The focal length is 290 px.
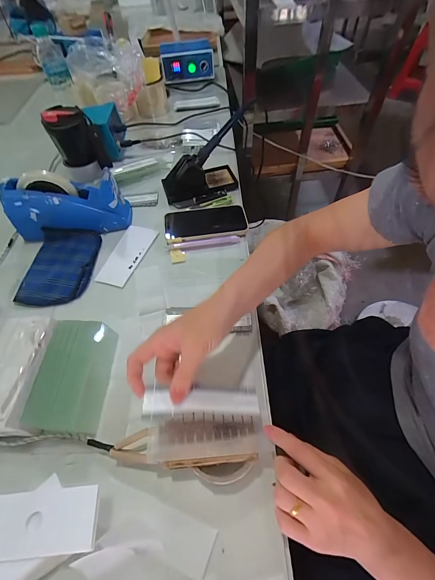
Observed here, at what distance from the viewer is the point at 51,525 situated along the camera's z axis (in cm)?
28.2

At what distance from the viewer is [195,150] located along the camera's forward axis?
2.470 ft

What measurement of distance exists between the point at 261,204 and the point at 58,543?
4.521 ft

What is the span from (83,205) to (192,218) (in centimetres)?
20.8

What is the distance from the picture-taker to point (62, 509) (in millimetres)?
289

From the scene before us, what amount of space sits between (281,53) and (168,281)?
1.241 m

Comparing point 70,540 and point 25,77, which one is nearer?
point 70,540

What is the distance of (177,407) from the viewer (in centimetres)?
29.5

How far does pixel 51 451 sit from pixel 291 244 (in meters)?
0.410

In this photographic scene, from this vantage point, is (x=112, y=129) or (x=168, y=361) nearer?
(x=168, y=361)

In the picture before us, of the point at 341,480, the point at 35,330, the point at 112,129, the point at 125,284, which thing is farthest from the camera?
the point at 112,129

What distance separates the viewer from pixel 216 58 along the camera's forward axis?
1278mm

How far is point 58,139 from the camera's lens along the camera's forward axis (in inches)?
23.13

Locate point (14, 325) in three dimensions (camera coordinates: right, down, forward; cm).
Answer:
(-27.7, 4.8, 38.9)

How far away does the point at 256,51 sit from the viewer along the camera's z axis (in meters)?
1.060

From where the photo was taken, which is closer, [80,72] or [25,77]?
[80,72]

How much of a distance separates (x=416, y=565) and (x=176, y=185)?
66.4cm

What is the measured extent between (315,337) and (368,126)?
3.299 feet

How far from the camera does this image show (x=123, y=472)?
0.339 m

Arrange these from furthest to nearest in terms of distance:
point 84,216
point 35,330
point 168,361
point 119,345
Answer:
1. point 84,216
2. point 119,345
3. point 35,330
4. point 168,361

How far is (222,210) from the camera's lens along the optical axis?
23.09 inches

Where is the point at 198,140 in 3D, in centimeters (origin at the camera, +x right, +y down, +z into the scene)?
(-4.9, -39.3, 75.1)

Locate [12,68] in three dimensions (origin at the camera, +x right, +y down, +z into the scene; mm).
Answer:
(-755, -816, 1051)
